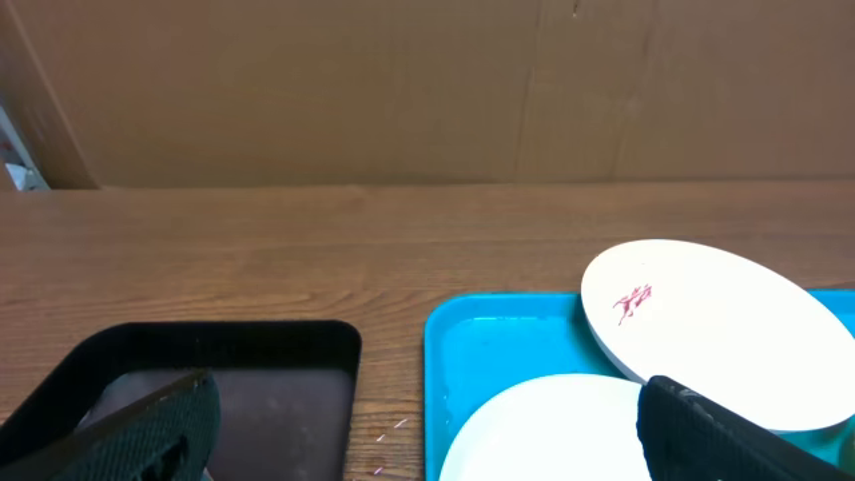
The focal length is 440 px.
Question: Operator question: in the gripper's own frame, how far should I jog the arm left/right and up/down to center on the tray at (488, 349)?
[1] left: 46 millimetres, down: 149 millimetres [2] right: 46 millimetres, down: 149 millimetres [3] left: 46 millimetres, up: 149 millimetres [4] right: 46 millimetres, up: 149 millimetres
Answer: 2

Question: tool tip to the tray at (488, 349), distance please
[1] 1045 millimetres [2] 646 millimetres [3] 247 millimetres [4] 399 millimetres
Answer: 3

